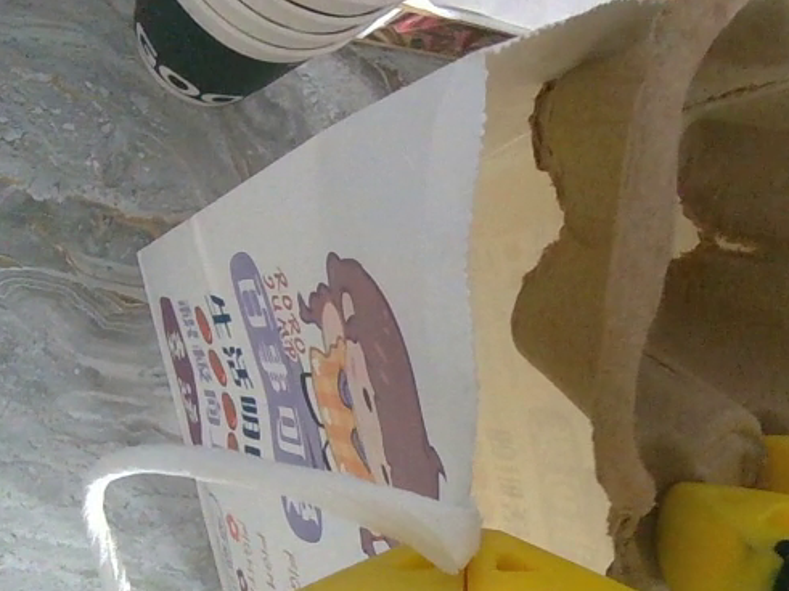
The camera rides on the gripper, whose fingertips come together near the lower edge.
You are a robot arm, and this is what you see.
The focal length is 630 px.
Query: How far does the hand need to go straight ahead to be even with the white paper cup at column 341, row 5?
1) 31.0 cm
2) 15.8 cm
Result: 2
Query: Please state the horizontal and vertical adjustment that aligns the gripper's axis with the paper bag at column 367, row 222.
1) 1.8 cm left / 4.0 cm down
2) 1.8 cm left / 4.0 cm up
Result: 2
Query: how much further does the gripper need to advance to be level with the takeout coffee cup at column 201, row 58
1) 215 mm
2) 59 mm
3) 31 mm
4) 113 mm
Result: 1
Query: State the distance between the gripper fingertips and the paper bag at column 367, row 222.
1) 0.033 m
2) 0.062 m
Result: 2
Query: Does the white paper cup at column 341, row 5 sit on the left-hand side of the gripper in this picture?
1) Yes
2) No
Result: 1
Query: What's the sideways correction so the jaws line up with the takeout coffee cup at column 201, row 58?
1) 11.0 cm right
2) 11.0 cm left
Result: 2
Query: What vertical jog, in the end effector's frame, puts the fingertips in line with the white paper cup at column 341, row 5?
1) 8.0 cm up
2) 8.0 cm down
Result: 1
